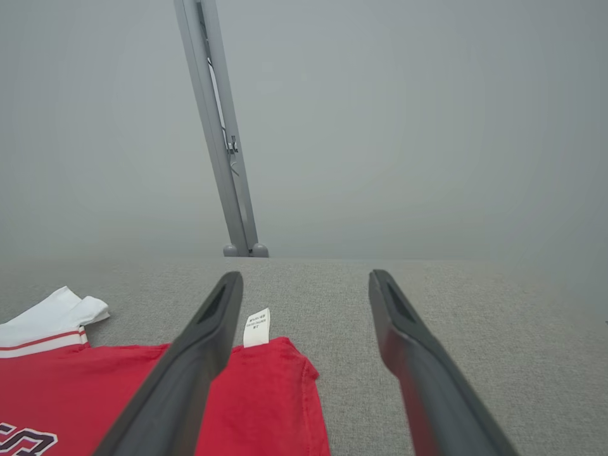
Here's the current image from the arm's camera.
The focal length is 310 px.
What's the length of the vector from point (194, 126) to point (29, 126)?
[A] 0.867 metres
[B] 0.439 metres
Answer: B
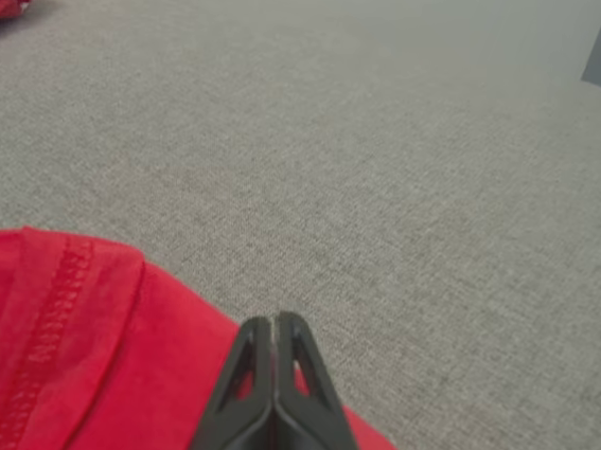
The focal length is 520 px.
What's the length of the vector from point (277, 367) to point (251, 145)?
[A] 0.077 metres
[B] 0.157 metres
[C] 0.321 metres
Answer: B
